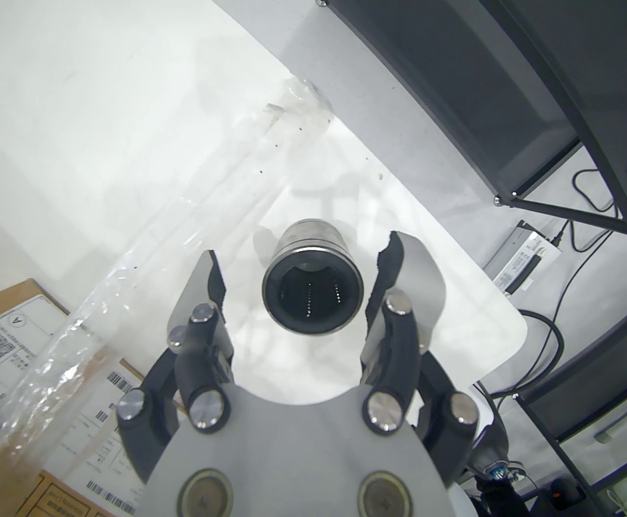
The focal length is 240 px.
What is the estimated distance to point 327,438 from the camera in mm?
53

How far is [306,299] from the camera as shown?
0.128 metres

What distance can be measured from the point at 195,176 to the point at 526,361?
4.322 ft

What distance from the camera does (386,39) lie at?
58.0 centimetres

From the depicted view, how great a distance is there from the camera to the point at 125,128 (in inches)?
6.31

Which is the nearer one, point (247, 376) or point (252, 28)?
point (247, 376)

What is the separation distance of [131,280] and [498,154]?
90.9 cm

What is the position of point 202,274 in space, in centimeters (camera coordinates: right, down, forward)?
(-4.5, 1.2, 10.5)

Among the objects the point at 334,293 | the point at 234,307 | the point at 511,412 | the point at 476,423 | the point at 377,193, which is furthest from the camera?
the point at 511,412

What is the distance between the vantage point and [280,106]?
150 mm

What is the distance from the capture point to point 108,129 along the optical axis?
161 mm

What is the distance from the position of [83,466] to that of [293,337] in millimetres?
183

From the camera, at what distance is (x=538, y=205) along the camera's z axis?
56.5cm

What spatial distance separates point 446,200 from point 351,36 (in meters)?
0.571

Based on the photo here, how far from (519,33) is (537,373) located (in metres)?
1.214

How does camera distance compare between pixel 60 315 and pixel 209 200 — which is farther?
pixel 60 315

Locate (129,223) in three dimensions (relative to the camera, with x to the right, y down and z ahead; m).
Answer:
(-0.140, -0.020, 0.184)

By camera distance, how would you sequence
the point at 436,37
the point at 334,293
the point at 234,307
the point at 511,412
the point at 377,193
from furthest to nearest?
the point at 511,412, the point at 436,37, the point at 234,307, the point at 377,193, the point at 334,293

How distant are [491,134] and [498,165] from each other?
0.303ft

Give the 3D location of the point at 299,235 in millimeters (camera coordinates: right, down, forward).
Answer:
(-3, -7, 128)

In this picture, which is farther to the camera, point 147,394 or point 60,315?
point 60,315

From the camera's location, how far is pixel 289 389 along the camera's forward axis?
232mm

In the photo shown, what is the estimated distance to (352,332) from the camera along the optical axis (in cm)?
20.6
